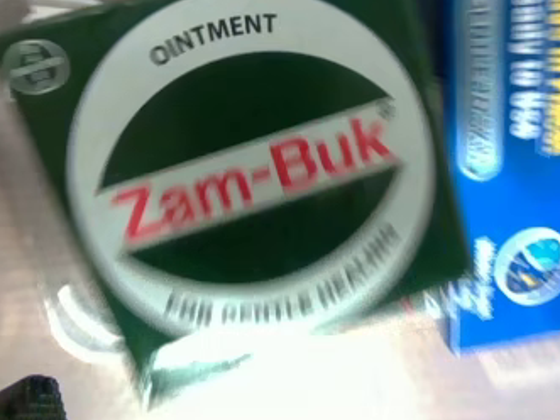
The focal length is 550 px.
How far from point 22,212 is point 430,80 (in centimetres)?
12.4

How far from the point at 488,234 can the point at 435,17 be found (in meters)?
0.054

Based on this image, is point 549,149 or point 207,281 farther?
point 549,149

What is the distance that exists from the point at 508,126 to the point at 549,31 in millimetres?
22

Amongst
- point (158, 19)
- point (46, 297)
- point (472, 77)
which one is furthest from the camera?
point (46, 297)

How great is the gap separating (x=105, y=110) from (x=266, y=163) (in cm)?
2.6

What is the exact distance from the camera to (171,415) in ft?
0.616

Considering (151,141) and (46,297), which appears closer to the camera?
(151,141)

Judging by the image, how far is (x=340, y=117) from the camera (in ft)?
0.281

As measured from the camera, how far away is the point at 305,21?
8.3 cm

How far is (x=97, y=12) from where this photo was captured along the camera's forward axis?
8.3 centimetres

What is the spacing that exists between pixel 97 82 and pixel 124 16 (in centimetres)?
1.1

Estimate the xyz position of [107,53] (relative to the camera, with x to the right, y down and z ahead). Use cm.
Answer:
(-2.6, -2.3, 8.4)

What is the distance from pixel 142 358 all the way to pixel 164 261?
18 millimetres

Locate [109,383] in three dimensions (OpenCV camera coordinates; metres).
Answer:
(-0.055, 0.056, 0.182)

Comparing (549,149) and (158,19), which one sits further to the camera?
(549,149)

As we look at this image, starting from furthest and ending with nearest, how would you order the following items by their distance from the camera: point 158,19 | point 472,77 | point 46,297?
point 46,297
point 472,77
point 158,19

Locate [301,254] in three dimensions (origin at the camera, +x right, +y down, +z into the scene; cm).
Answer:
(0.4, 0.7, 9.0)

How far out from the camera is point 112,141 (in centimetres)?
8.6

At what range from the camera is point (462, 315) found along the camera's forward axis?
0.145 m

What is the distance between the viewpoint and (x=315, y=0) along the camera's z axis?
0.272 feet

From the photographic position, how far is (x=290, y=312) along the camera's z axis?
9.3 centimetres

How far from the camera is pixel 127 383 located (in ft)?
0.598
